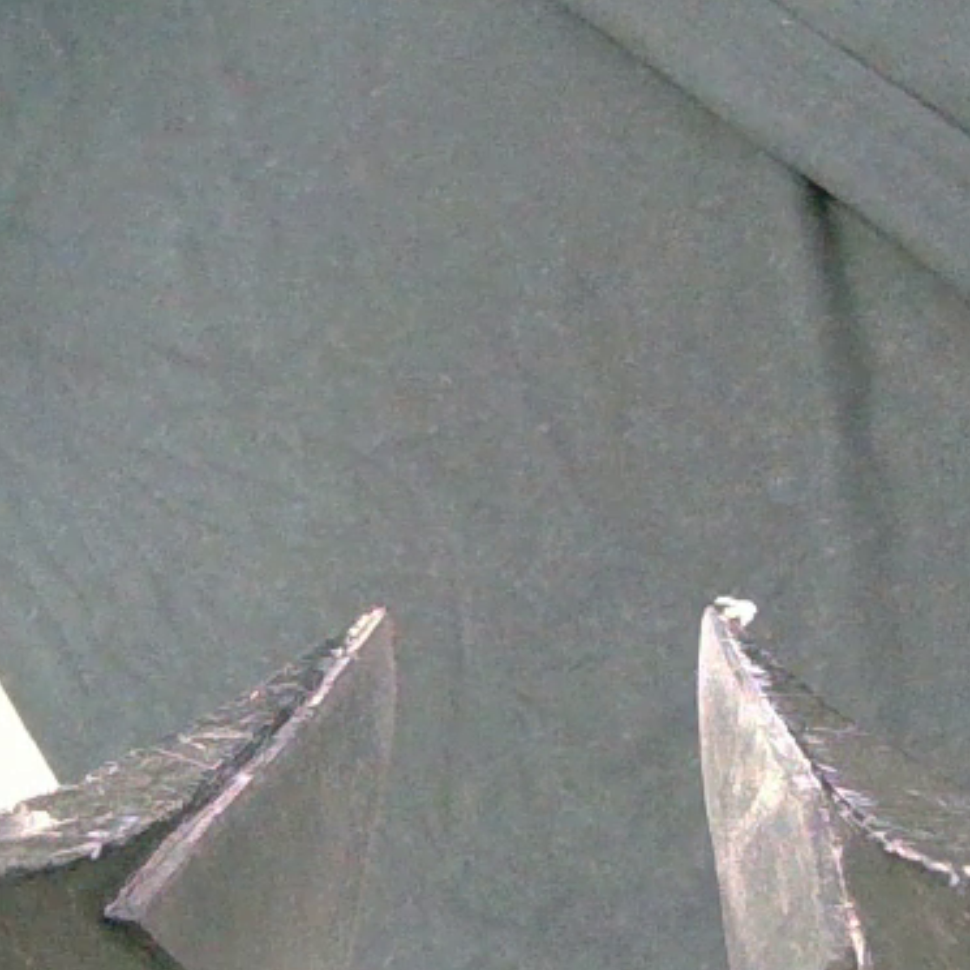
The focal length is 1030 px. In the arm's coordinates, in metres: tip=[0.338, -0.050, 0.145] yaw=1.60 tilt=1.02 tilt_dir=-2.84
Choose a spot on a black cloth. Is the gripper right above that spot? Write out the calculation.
Black cloth: pixel (533, 272)
Where the gripper would land: (766, 623)
Offset right in the picture ≈ -0.068 m
Offset up in the picture ≈ 0.103 m
Picture right, in the arm's axes = (cos(yaw), sin(yaw)) = (cos(1.60), sin(1.60)) = (-0.029, 1.000)
Picture up, in the arm's axes = (-sin(yaw), cos(yaw)) = (-1.000, -0.029)
Move = offset right × picture right + offset up × picture up = -0.068 × (-0.029, 1.000) + 0.103 × (-1.000, -0.029) = (-0.101, -0.071) m
New position = tip + move = (0.338, -0.050) + (-0.101, -0.071) = (0.237, -0.121) m
Distance to move = √((-0.101)² + (-0.071)²) = 0.123 m
Lined up (within 0.02 m)? 0.123 ≥ 0.02, so no
